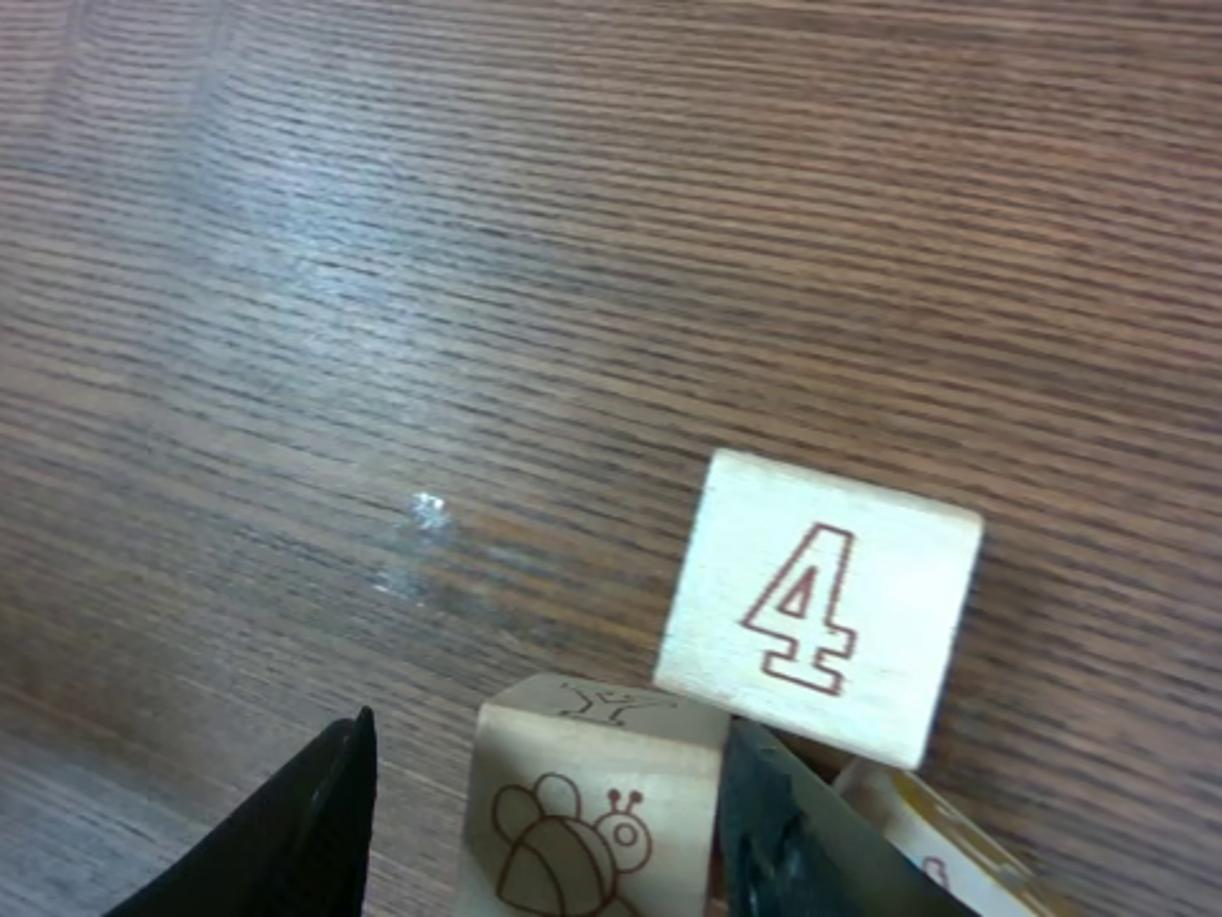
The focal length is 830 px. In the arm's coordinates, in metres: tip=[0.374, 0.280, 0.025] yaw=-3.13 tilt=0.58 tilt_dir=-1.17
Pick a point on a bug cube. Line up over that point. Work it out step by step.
Bug cube: at (596, 752)
Where the gripper would land: (549, 755)
Offset right in the image ~ 0.005 m
Offset up in the image ~ 0.001 m
Image right, in the arm's axes = (cos(yaw), sin(yaw)) = (cos(-3.13), sin(-3.13)) = (-1.000, -0.012)
Image up, in the arm's axes = (-sin(yaw), cos(yaw)) = (0.012, -1.000)
Move = offset right * image right + offset up * image up = 0.005 * (-1.000, -0.012) + 0.001 * (0.012, -1.000) = (-0.005, -0.001) m
New position = tip + move = (0.374, 0.280) + (-0.005, -0.001) = (0.369, 0.279) m
Length of the move = sqrt((-0.005)**2 + (-0.001)**2) = 0.005 m
Lined up already (within 0.02 m)? 0.005 < 0.02, so yes
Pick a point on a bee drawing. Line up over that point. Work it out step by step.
Bee drawing: at (568, 857)
Where the gripper would land: (549, 755)
Offset right in the image ~ 0.002 m
Offset up in the image ~ -0.011 m
Image right, in the arm's axes = (cos(yaw), sin(yaw)) = (cos(-3.13), sin(-3.13)) = (-1.000, -0.012)
Image up, in the arm's axes = (-sin(yaw), cos(yaw)) = (0.012, -1.000)
Move = offset right * image right + offset up * image up = 0.002 * (-1.000, -0.012) + (-0.011) * (0.012, -1.000) = (-0.002, 0.011) m
New position = tip + move = (0.374, 0.280) + (-0.002, 0.011) = (0.372, 0.291) m
Length of the move = sqrt((-0.002)**2 + 0.011**2) = 0.011 m
Lined up already (within 0.02 m)? 0.011 < 0.02, so yes
